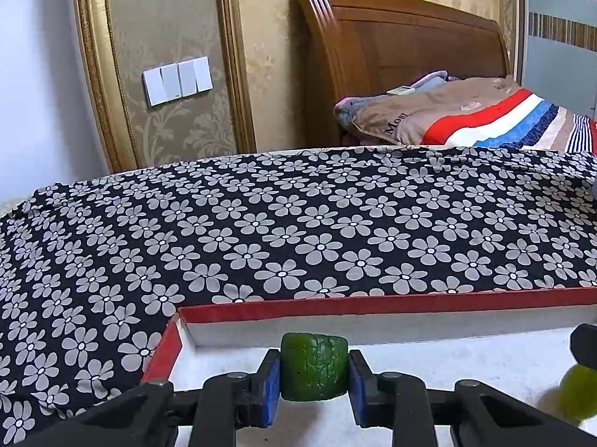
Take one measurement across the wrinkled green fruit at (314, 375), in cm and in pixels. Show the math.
Physical size ~ 2.7 cm
Edges: (314, 334), (314, 400)
Size in the image = 400 - 334 = 66 px
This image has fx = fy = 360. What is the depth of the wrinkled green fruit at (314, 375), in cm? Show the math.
Depth = focal length * physical size / size in the image = 360 * 2.7 / 66 = 14.7 cm
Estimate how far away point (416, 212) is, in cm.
34.1
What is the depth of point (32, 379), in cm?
19.8
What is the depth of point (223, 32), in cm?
74.9
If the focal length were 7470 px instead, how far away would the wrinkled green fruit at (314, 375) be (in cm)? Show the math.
Depth = focal length * physical size / size in the image = 7470 * 2.7 / 66 = 305.6 cm
